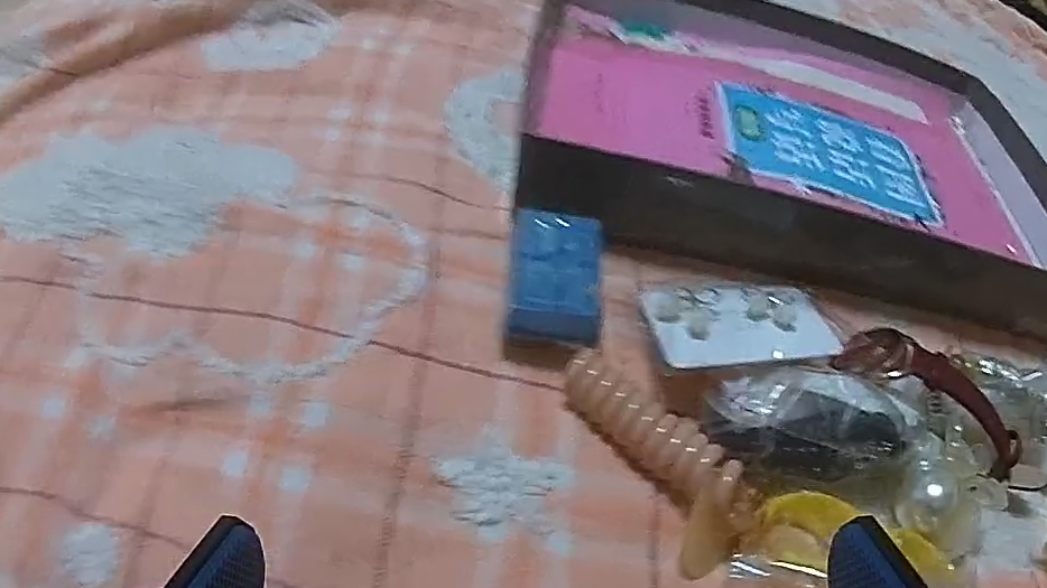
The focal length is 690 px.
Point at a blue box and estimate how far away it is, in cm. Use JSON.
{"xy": [556, 289], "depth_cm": 21.8}
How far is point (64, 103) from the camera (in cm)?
28.5
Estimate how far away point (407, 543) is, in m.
0.184
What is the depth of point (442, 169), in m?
0.278
